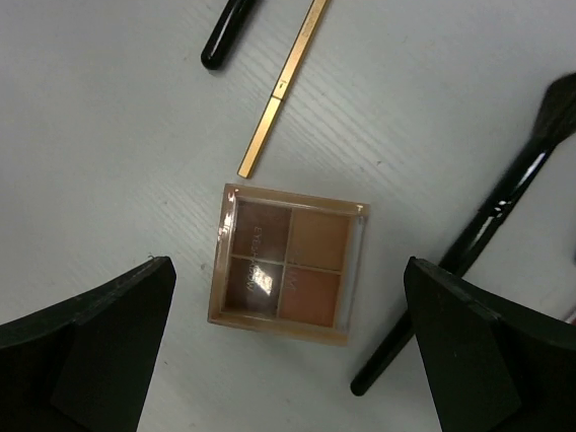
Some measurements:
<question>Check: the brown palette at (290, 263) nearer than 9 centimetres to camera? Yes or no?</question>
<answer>No.</answer>
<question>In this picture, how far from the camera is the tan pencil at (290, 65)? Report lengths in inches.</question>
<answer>The depth is 7.2 inches.</answer>
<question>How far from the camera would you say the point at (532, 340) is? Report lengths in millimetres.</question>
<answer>I'd estimate 72 millimetres.</answer>
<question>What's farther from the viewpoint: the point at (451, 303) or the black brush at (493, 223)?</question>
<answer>The more distant is the black brush at (493, 223).</answer>
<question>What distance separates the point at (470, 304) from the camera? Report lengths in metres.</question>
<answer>Estimated at 0.095 metres.</answer>
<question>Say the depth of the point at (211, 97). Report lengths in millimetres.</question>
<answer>I'd say 191 millimetres.</answer>
